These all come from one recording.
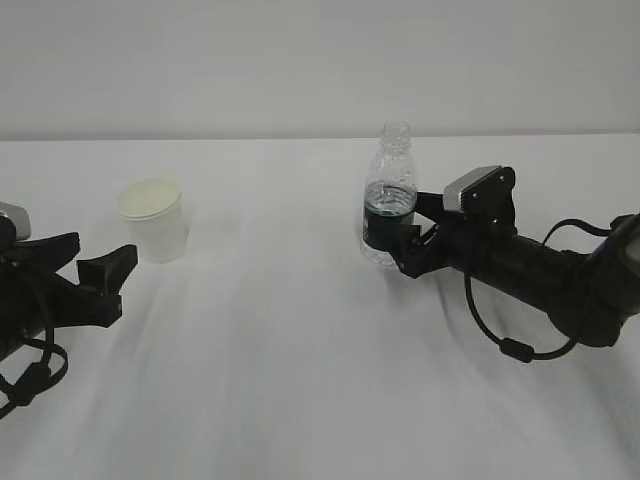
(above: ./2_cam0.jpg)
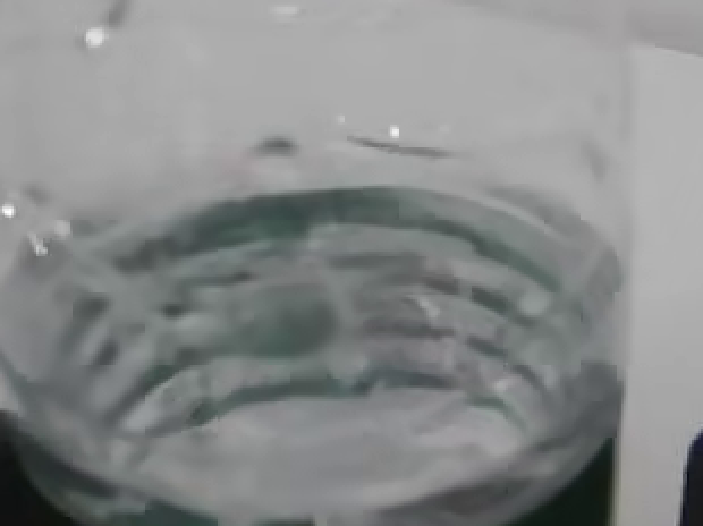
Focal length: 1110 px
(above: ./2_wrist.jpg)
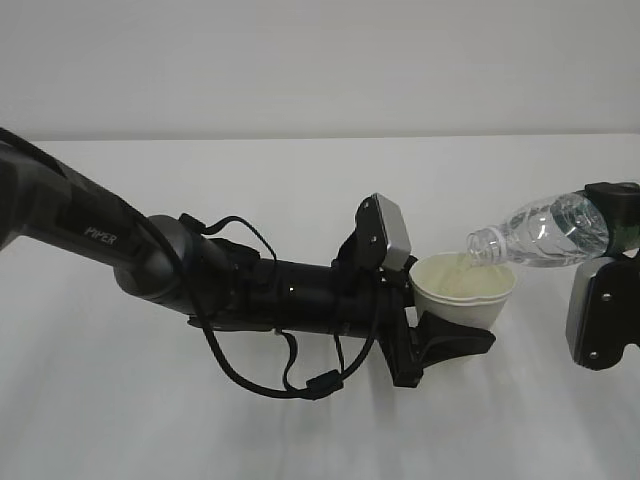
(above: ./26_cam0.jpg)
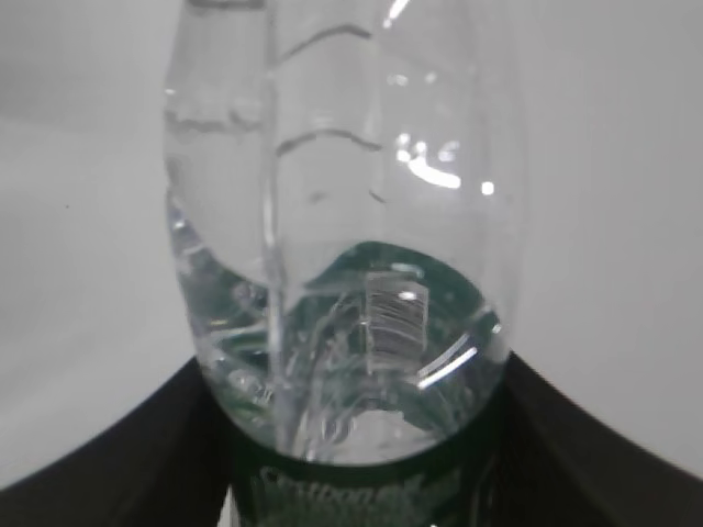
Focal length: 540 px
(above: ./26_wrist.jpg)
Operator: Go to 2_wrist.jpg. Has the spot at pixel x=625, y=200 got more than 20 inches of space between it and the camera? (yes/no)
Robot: No
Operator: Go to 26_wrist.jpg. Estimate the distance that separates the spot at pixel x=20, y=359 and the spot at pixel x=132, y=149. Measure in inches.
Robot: 4.9 inches
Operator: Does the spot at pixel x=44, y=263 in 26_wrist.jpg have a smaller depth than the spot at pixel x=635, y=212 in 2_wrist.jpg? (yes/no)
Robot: Yes
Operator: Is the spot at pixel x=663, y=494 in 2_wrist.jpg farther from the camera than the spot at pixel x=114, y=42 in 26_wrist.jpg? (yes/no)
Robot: No
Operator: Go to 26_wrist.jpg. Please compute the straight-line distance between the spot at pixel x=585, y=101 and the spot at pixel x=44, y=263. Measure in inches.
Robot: 12.7 inches
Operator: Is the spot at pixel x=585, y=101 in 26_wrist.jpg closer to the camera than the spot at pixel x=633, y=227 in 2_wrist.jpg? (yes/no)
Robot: No
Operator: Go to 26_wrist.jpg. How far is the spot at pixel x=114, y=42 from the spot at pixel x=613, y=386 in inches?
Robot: 13.6 inches
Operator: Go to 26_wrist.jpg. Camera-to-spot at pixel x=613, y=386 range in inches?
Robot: 13.1 inches
